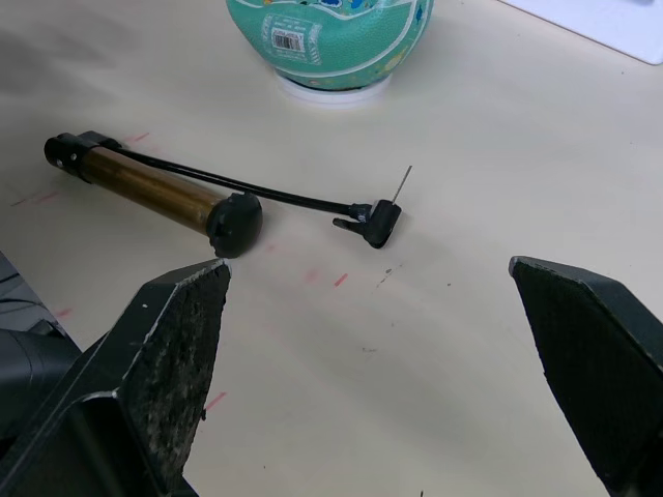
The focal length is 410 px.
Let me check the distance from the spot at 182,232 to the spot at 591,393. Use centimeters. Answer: 26.8 centimeters
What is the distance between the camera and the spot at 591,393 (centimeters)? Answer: 7.1 centimeters
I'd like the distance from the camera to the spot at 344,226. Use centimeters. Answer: 28.6 centimeters
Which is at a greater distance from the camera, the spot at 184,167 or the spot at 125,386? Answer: the spot at 184,167
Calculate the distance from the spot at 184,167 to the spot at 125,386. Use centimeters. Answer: 29.4 centimeters
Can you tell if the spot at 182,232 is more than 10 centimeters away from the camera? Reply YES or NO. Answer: YES
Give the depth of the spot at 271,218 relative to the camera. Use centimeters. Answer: 29.5 centimeters
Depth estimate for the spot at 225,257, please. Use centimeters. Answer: 27.0 centimeters
